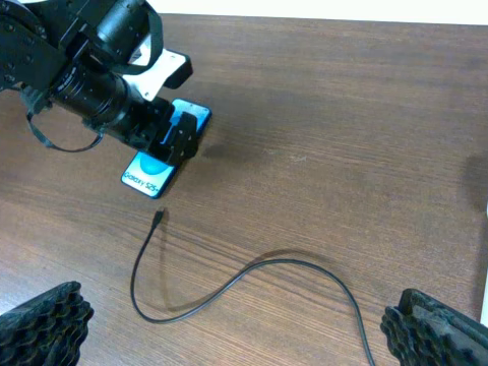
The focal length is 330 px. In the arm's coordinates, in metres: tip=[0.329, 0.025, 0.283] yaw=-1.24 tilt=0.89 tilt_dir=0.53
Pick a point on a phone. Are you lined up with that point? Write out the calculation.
Phone: at (148, 174)
Where the gripper would land, going straight down: (307, 329)
Offset right in the image: about -0.210 m
Offset up in the image: about 0.204 m
Image right, in the arm's axes = (cos(yaw), sin(yaw)) = (cos(-1.24), sin(-1.24)) = (0.325, -0.946)
Image up, in the arm's axes = (-sin(yaw), cos(yaw)) = (0.946, 0.325)
Move = offset right * image right + offset up * image up = -0.210 * (0.325, -0.946) + 0.204 * (0.946, 0.325) = (0.125, 0.265) m
Target = tip + move = (0.329, 0.025) + (0.125, 0.265) = (0.454, 0.290) m
Distance to move = sqrt(0.125^2 + 0.265^2) = 0.293 m
Lined up (within 0.02 m)? 0.293 >= 0.02, so no
